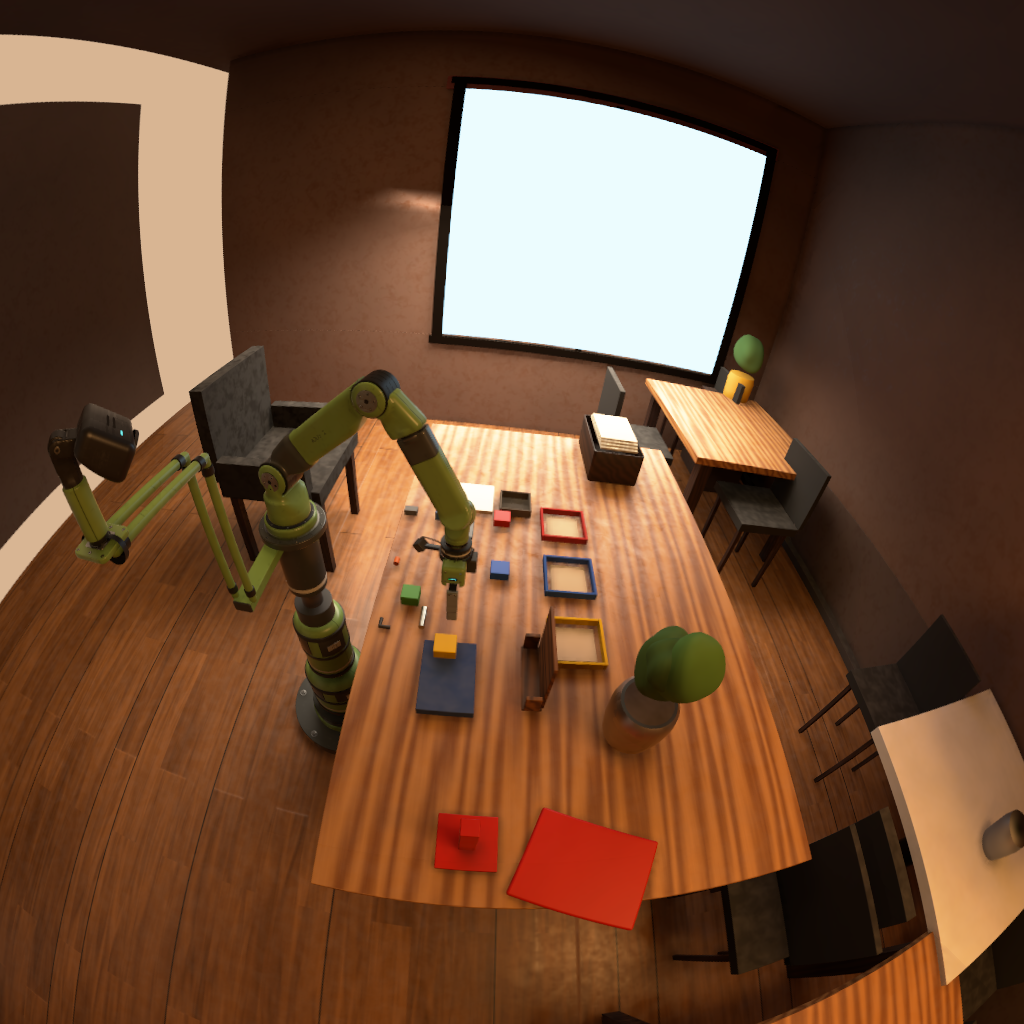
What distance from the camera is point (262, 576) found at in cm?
85.0

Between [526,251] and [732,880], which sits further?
[526,251]

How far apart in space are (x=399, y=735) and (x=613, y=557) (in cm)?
79.3

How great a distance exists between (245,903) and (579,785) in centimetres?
122.9

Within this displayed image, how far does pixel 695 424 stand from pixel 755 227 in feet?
5.39

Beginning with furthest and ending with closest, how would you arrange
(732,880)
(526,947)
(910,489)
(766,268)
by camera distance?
(766,268) → (910,489) → (526,947) → (732,880)

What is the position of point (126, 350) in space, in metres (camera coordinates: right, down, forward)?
(-3.461, -1.450, 2.774)

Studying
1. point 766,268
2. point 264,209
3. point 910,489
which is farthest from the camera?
point 766,268

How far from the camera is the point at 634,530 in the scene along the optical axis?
4.658ft

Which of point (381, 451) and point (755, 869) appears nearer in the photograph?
point (755, 869)

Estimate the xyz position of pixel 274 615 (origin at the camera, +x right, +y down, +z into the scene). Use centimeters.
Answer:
(-108.8, 47.4, 181.5)

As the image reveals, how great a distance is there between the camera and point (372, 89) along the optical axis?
1868mm

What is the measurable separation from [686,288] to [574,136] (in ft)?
4.26

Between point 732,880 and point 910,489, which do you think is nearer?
point 732,880

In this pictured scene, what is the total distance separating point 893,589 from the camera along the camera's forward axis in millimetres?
1687

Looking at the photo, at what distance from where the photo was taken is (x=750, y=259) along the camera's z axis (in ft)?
8.26

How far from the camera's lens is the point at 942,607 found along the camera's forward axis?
1.35 meters

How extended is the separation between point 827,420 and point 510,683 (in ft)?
8.66

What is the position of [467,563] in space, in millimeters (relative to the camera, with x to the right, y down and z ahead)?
(-90, 104, 893)

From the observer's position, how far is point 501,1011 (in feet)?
2.38

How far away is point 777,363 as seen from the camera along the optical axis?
2.89 metres

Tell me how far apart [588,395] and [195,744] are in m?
3.25

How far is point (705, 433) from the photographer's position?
2.27 m
